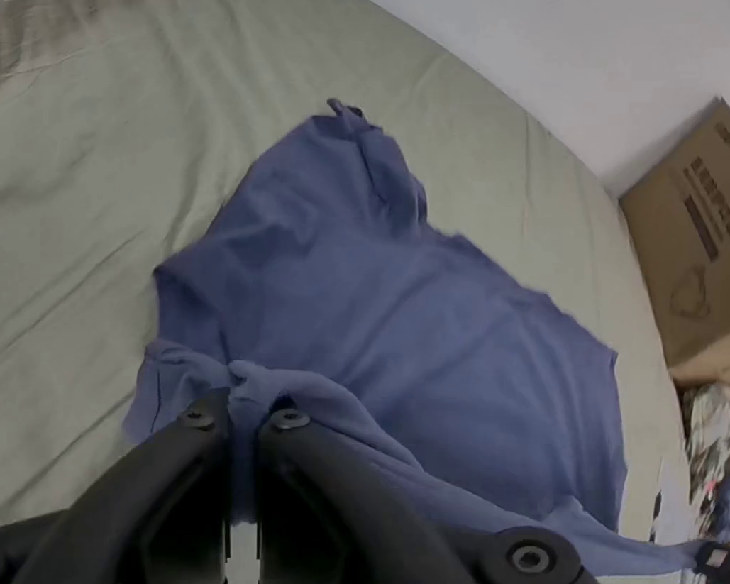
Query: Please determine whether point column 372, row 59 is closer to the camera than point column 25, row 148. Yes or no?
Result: no
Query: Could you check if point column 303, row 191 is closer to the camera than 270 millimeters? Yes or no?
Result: no
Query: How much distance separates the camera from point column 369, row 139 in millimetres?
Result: 416 millimeters from the camera.
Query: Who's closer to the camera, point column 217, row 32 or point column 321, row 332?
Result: Point column 321, row 332, by the look of it.
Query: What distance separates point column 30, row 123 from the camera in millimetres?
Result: Roughly 224 millimeters from the viewpoint.
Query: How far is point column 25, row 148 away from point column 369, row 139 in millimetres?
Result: I get 339 millimeters.
